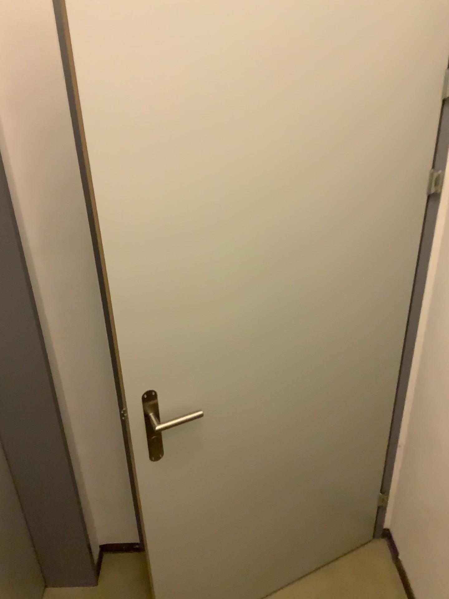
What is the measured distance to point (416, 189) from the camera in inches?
54.0

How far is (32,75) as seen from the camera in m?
1.22

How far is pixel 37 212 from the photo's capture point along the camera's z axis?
135 cm

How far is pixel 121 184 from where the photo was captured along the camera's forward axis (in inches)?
39.0

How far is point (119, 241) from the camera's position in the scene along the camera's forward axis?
1.03 m

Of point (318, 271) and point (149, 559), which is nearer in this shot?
point (318, 271)

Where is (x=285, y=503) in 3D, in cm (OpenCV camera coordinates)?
(21, 71, 167)

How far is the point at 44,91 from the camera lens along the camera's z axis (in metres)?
1.24

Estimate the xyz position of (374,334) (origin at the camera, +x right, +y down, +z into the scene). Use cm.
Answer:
(47, 13, 154)

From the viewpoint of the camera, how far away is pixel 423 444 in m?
1.65

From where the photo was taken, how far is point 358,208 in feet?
4.27

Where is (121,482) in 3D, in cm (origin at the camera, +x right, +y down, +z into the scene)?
(-38, 71, 186)

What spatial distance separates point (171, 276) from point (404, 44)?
2.54 feet

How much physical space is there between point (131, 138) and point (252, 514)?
125 centimetres

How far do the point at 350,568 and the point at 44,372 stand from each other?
4.64 ft

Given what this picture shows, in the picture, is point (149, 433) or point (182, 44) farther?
point (149, 433)

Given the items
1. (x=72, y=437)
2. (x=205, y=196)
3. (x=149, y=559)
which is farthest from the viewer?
(x=72, y=437)

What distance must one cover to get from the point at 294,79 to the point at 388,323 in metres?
0.82

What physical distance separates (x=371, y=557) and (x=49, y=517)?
1.26m

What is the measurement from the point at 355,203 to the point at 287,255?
0.23 m

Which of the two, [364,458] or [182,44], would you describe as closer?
[182,44]

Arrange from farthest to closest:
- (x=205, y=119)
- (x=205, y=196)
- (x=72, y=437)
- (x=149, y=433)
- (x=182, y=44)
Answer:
(x=72, y=437) > (x=149, y=433) > (x=205, y=196) > (x=205, y=119) > (x=182, y=44)

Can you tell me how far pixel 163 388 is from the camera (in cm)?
126
